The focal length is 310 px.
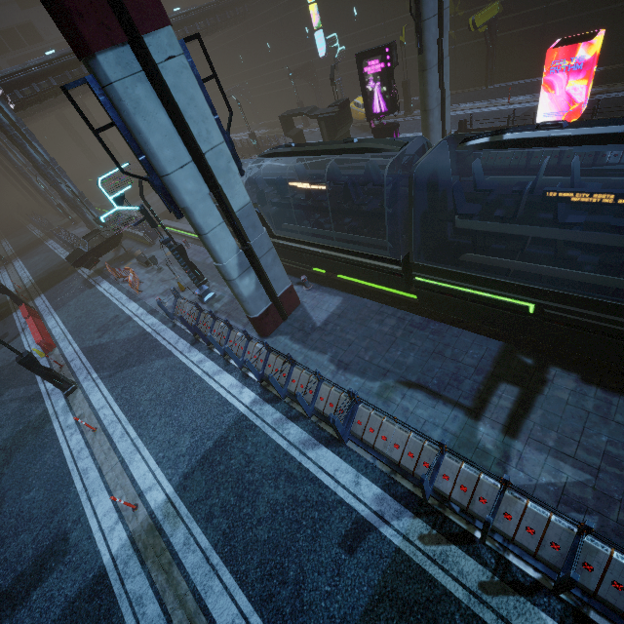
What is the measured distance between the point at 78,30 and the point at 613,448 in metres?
13.9

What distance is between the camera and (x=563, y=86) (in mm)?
20469

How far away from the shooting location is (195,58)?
43.9 m

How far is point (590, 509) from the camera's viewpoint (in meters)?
6.08

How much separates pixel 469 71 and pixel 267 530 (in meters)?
33.7

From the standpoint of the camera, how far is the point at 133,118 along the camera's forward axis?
7195mm

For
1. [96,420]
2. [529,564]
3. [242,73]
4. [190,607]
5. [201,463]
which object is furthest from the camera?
[242,73]

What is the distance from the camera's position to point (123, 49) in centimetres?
669

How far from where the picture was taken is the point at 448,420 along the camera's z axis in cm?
805

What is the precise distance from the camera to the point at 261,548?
24.1ft

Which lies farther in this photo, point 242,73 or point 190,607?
point 242,73

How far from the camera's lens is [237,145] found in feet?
116

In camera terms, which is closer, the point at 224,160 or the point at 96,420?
the point at 224,160

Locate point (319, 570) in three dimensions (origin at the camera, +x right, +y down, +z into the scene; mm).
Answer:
(158, 5578, 6723)

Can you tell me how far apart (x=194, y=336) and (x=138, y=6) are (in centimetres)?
1064

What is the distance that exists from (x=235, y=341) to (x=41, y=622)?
331 inches

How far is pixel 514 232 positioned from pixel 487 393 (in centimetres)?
412

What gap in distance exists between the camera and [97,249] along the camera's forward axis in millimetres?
21469

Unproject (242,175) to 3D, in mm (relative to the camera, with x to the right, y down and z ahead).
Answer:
(-2196, -4315, 9828)

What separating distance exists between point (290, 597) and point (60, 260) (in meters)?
32.3

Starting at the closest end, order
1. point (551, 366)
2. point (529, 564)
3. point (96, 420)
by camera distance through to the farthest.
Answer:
1. point (529, 564)
2. point (551, 366)
3. point (96, 420)

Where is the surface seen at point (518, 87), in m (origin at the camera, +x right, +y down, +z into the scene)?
(15.09, -16.44, 22.83)

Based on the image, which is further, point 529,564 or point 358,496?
point 358,496
